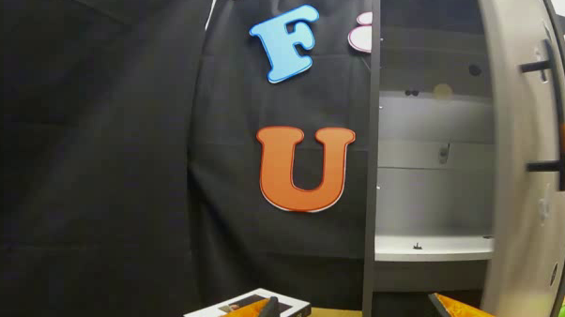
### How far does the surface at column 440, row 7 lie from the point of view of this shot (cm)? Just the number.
52.7

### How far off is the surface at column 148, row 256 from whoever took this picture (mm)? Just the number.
819

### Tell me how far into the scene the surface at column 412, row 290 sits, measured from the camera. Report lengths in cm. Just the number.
60.9

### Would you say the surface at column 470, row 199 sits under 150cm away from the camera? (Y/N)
Y

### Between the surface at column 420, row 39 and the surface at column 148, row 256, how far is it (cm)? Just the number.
105.5

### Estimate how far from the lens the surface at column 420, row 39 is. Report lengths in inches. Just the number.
27.2

